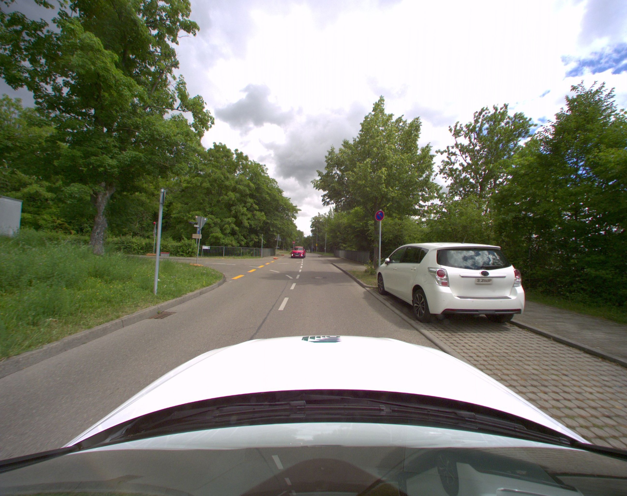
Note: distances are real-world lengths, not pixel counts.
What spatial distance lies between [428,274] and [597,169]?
549cm

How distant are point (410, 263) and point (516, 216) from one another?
595 cm

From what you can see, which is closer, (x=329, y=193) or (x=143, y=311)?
(x=143, y=311)

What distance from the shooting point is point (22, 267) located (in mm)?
4835

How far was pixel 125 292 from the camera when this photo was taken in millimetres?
5701

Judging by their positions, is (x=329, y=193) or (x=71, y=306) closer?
(x=71, y=306)

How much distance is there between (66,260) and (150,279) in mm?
1708

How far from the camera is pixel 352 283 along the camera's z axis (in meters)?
10.1

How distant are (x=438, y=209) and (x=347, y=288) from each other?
6762mm

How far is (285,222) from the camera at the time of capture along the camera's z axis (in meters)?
34.7

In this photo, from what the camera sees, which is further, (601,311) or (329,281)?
(329,281)

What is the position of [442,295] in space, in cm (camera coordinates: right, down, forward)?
(225, 86, 424)

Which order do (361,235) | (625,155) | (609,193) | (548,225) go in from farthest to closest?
1. (361,235)
2. (548,225)
3. (609,193)
4. (625,155)

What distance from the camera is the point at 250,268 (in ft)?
53.9

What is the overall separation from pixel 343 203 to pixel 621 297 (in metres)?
9.92

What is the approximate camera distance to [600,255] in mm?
5792

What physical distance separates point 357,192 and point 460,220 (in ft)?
18.8

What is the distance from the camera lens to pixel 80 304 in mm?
4267

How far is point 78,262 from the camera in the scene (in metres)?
5.55

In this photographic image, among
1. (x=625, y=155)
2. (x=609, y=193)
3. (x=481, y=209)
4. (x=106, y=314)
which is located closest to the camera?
(x=106, y=314)

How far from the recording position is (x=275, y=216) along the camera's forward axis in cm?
3382

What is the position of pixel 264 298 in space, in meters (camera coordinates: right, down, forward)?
(-1.65, 1.56, 7.16)

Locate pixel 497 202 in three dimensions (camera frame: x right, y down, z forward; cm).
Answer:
(677, -164, 884)
